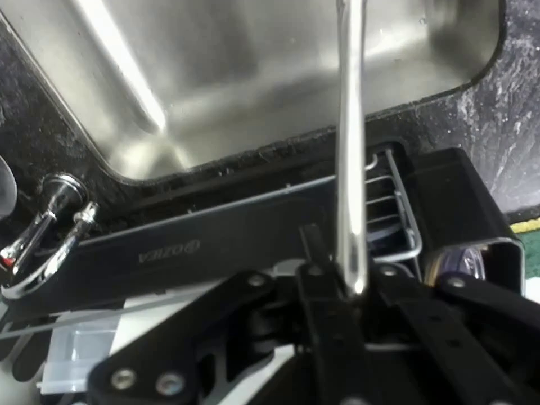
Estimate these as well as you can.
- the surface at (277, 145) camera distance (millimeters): 421
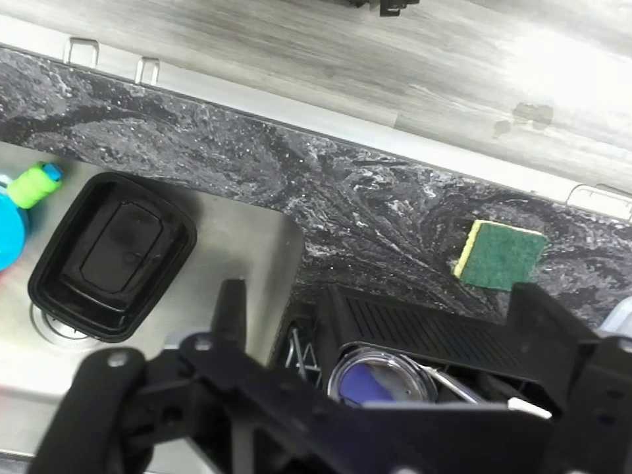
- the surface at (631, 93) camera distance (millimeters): 725
